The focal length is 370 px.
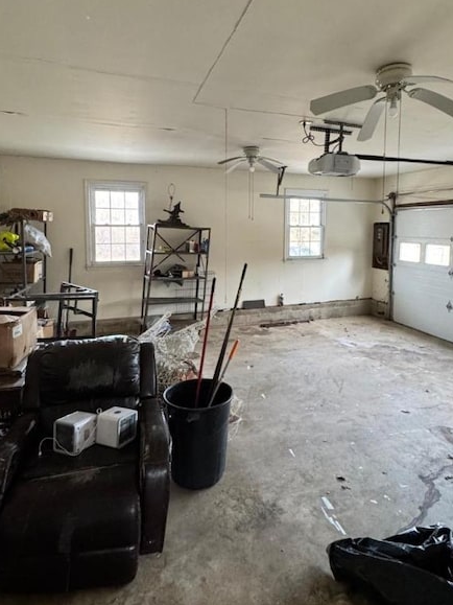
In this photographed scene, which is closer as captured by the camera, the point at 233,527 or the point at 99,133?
the point at 233,527

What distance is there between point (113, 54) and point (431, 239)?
18.1ft

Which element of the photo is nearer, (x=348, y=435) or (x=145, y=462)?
(x=145, y=462)

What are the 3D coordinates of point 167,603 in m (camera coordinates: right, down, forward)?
(-0.26, 1.32, 1.88)

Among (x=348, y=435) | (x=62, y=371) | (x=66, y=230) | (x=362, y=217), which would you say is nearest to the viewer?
(x=62, y=371)

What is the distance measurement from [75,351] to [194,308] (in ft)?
12.6

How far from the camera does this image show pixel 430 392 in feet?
13.1

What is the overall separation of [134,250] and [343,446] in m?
4.30

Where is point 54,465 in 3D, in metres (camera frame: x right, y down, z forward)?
(-0.88, 0.81, 2.08)

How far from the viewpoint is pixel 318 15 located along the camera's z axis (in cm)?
150

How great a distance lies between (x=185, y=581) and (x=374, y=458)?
162 cm

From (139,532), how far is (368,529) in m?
1.29

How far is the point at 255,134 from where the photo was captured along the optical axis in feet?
12.1

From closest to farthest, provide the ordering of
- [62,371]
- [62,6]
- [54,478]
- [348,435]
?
1. [62,6]
2. [54,478]
3. [62,371]
4. [348,435]

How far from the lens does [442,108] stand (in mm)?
1917

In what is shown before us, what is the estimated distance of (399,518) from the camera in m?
2.32

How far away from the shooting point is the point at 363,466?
2.82m

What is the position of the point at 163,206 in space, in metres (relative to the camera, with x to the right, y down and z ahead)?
(-1.03, -1.61, 5.91)

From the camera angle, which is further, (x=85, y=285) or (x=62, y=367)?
(x=85, y=285)

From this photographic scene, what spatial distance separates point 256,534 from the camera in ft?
7.39

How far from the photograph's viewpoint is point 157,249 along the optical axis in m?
5.96

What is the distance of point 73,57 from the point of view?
6.69ft

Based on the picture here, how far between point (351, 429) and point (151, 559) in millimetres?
1902
